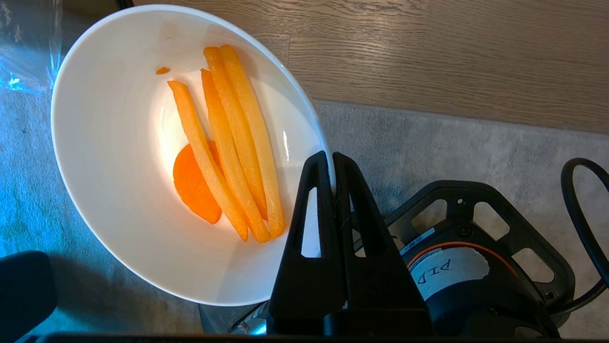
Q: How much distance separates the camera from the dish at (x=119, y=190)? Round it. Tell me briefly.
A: Close to 15 cm.
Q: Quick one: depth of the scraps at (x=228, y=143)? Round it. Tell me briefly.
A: Looks like 14 cm.
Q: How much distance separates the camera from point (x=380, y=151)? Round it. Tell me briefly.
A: 75 cm.
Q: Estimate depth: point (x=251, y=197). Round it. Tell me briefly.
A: About 15 cm from the camera.
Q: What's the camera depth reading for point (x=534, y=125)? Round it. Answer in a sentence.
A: It's about 69 cm away.
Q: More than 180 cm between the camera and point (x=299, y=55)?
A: Nope.
